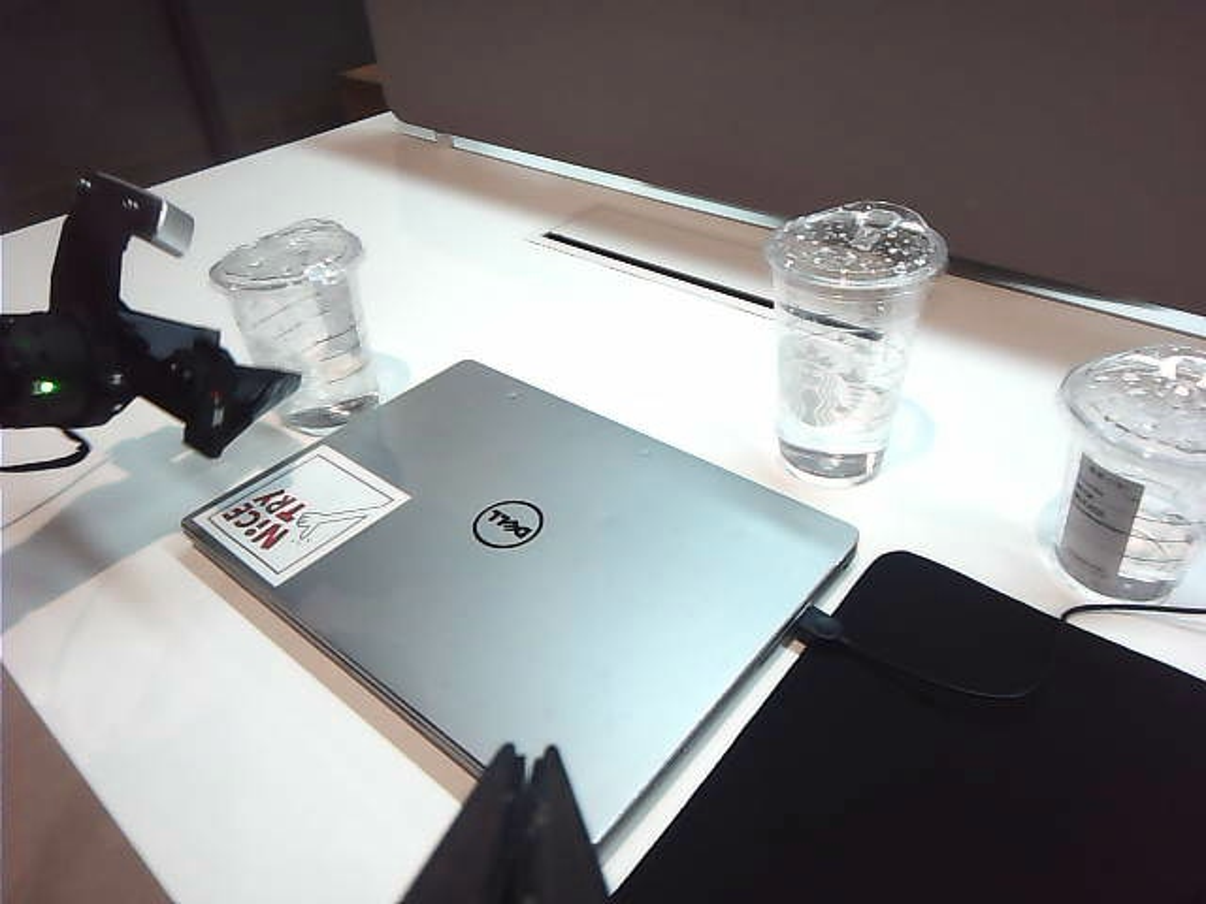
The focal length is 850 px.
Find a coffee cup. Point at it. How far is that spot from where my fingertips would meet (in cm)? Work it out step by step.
Where the fingertips would meet: pixel (533, 782), depth ≈ 9.6 cm
Coffee cup: pixel (298, 321), depth ≈ 54.6 cm
Forward = object depth − fingertip depth = 54.6 − 9.6 = 45.0 cm
Right of the fingertips ≈ -19.1 cm
Down from the fingertips ≈ -11.9 cm
Total distance = √(forward² + right² + down²) = √(45.0² + (-19.1)² + (-11.9)²) = 50.3 cm
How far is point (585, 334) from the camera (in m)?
0.701
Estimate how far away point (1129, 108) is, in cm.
59.3
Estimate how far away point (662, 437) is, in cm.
57.9
